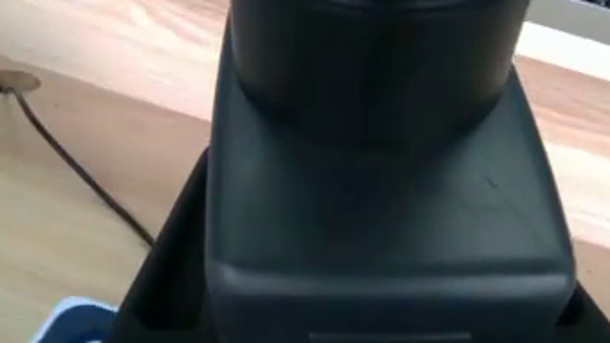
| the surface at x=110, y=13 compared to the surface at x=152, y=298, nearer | surface at x=152, y=298 |
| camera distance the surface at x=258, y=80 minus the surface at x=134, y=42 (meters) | -0.380 |
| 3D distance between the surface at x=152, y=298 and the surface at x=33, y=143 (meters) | 0.364 |
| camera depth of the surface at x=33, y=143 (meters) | 0.406 |
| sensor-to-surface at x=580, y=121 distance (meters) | 0.401 |
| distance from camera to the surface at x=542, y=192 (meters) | 0.069 |
